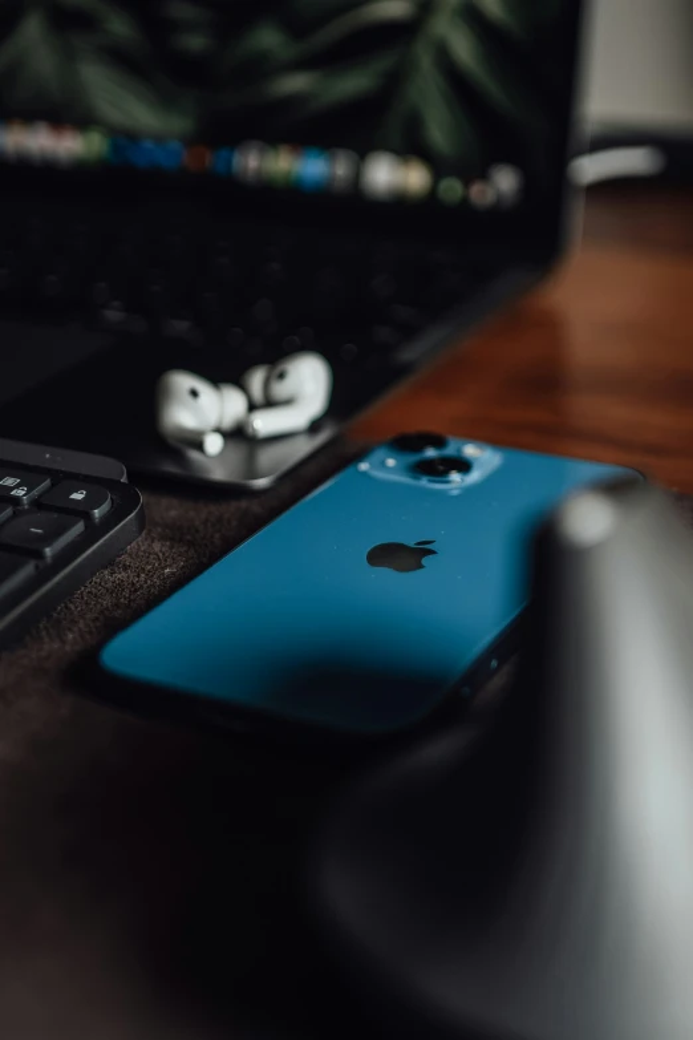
closer to viewer the spot at x=44, y=520 vs the white earbud at pixel x=198, y=411:
the spot at x=44, y=520
farther from viewpoint the apple logo on phone at pixel x=400, y=555 vs the spot at x=7, y=866:
the apple logo on phone at pixel x=400, y=555
the spot at x=560, y=699 vs the keyboard key at pixel x=78, y=498 closest:
the spot at x=560, y=699
farthest of the spot at x=345, y=818 and the blue iphone at pixel x=359, y=594:
the blue iphone at pixel x=359, y=594
real distance the apple logo on phone at pixel x=400, y=555 to the white earbud at pixel x=198, y=411:
0.089m
